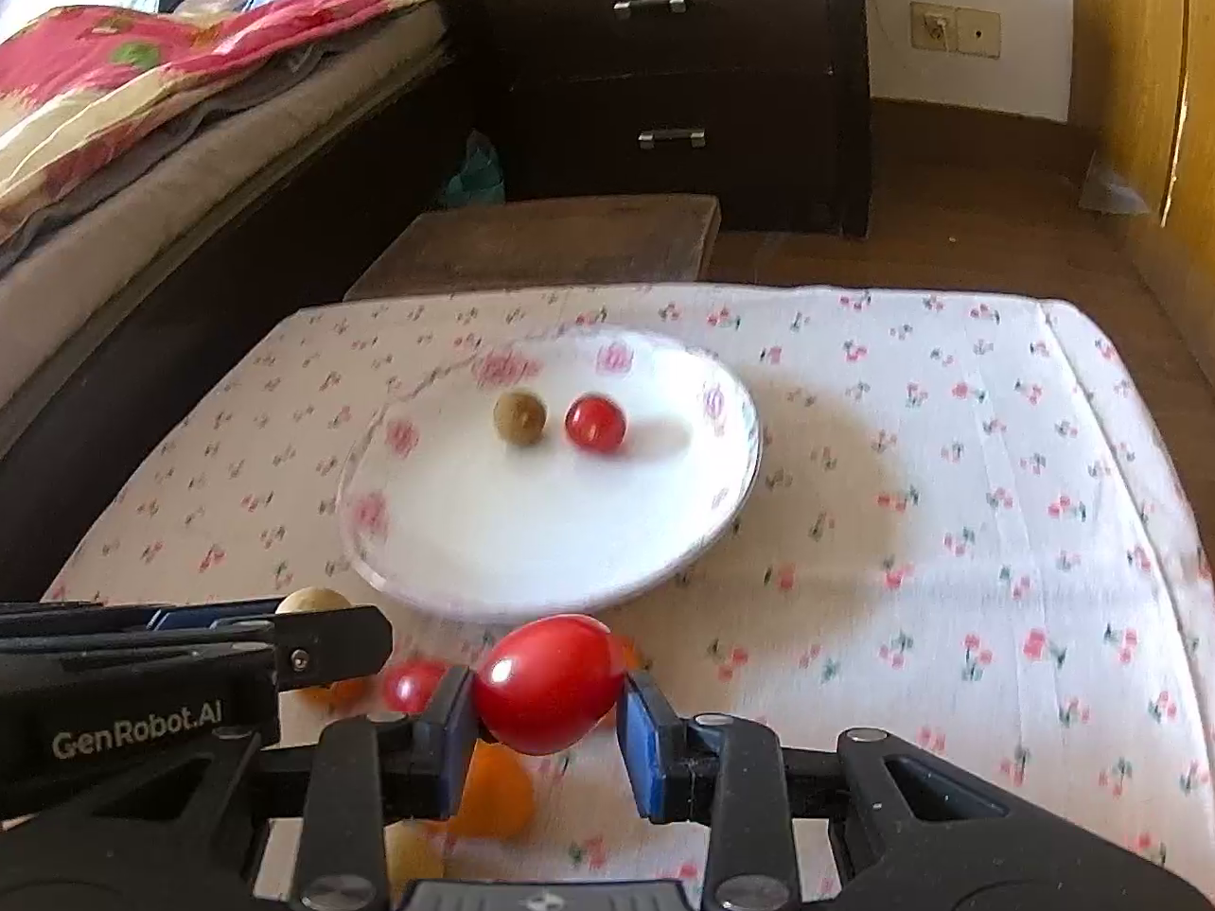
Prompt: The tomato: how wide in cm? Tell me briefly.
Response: The tomato: about 3.2 cm.

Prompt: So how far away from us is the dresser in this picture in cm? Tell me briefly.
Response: Approximately 75.6 cm.

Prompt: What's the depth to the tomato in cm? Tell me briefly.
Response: The tomato sits about 13.4 cm away.

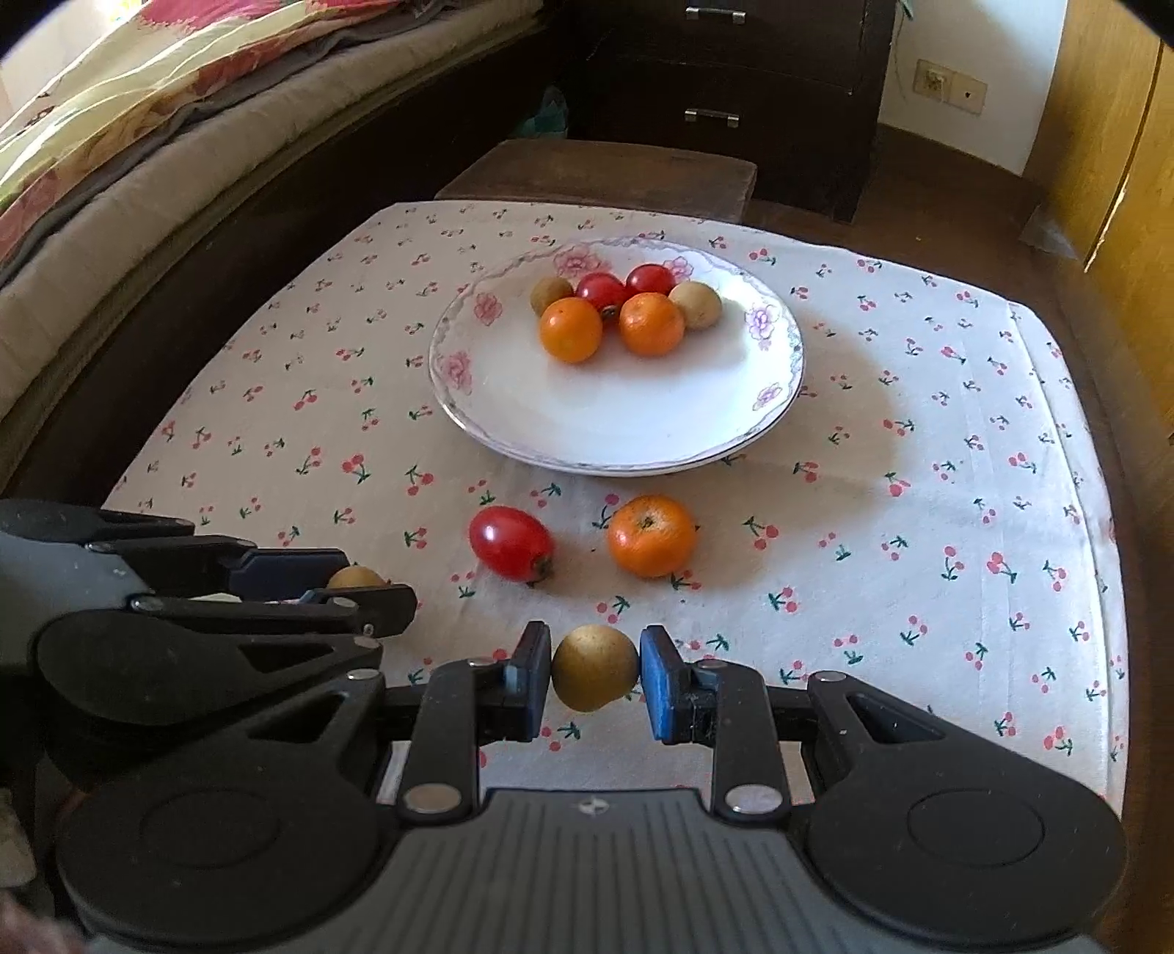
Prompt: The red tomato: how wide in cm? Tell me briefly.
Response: The red tomato: about 3.8 cm.

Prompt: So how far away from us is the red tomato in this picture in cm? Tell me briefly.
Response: Approximately 21.0 cm.

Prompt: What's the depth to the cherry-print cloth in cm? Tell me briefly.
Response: The cherry-print cloth sits about 24.5 cm away.

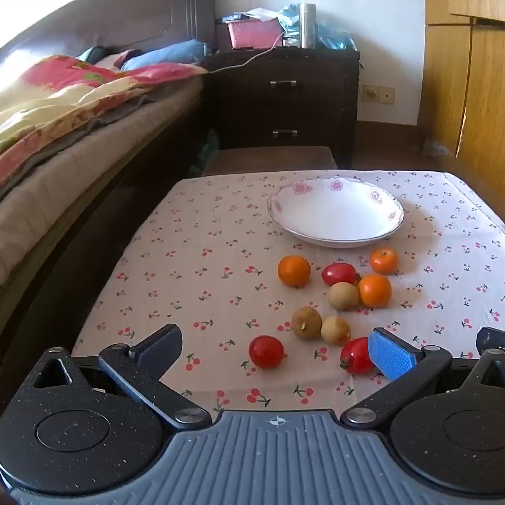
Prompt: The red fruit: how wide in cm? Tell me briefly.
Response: The red fruit: about 2.9 cm.

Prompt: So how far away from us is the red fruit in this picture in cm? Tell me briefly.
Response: Approximately 22.9 cm.

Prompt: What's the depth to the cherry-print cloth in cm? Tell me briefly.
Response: The cherry-print cloth sits about 36.8 cm away.

